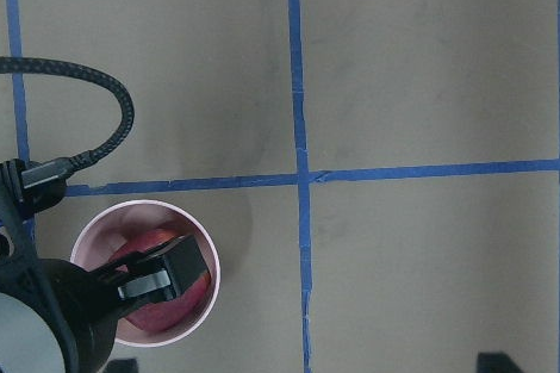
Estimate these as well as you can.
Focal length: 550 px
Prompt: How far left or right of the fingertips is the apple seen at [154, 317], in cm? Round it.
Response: 10 left

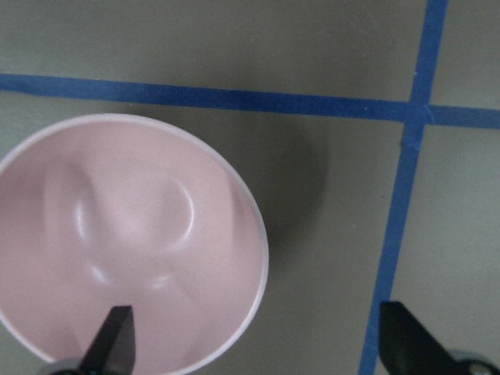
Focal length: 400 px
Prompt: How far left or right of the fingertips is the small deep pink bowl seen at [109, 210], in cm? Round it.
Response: 7 left

